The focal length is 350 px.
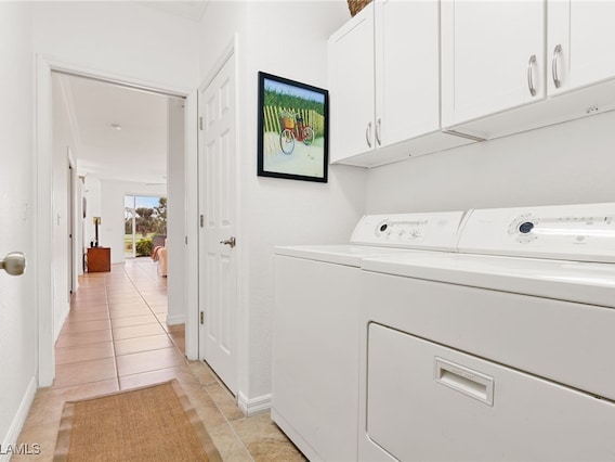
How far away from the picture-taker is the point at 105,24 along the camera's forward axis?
2.34m

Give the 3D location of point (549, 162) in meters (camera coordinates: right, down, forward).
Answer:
(0.95, -0.27, 1.34)

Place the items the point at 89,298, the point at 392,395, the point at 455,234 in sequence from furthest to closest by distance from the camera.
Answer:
the point at 89,298 > the point at 455,234 > the point at 392,395

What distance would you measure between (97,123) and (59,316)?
2995 mm

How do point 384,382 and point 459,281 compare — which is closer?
point 459,281

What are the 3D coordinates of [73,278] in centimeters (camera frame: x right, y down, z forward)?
(-341, 69, 507)

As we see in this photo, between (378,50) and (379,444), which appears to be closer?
(379,444)

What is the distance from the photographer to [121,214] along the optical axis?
10419mm

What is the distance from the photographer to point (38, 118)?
7.10 ft

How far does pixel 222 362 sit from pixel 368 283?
1501 mm

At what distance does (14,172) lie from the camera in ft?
5.69

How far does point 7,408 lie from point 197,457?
2.81 feet

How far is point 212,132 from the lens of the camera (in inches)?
93.3

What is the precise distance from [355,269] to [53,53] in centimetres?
238

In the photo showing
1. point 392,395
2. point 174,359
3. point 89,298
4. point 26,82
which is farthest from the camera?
point 89,298

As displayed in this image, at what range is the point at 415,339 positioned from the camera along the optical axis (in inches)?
37.0

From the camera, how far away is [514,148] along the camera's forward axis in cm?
145

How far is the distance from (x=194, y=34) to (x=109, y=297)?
3.79 m

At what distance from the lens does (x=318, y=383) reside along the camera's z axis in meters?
1.38

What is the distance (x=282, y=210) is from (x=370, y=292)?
3.15 ft

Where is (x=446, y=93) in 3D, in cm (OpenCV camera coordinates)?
(58, -57, 142)

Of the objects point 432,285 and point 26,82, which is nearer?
point 432,285

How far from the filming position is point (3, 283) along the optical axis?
151cm
